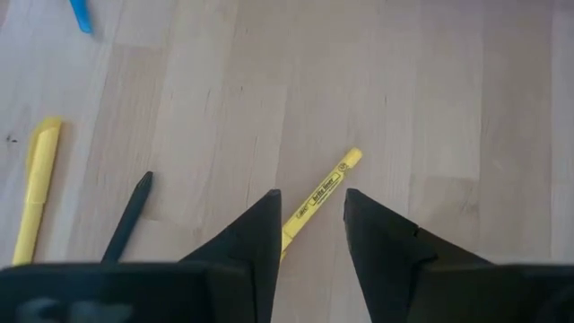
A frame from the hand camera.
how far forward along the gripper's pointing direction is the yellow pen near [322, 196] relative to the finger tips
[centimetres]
8.1 centimetres

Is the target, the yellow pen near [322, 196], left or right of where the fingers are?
right

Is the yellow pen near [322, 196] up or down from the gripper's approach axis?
down

